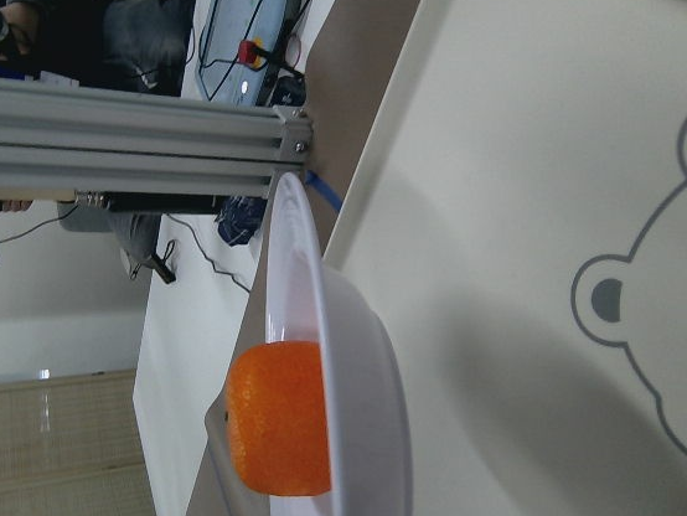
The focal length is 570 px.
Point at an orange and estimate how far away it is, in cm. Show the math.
Location: (274, 380)
Endpoints: (270, 344), (282, 494)
Size in the image = sqrt((282 - 270)^2 + (494 - 344)^2) = 150 px
Actual size: about 5.3 cm
Depth = focal length * actual size / size in the image = 570 * 5.3 / 150 = 20.1 cm
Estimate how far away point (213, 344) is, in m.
0.99
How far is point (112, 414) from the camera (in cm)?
219.2
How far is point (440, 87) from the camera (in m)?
0.31
